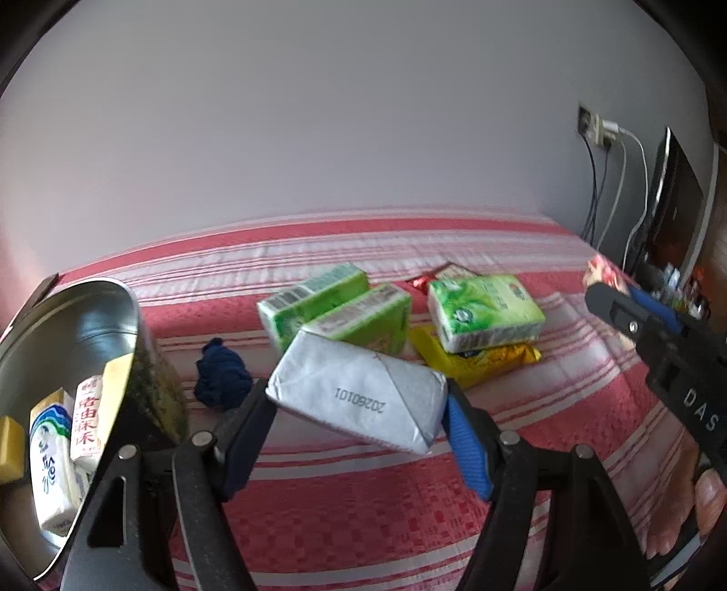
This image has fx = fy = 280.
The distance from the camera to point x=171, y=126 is 27.5 centimetres.
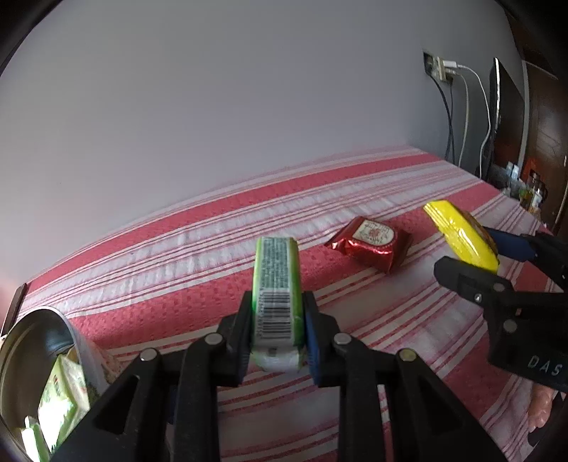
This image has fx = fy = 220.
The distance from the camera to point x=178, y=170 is 34.1 centimetres.
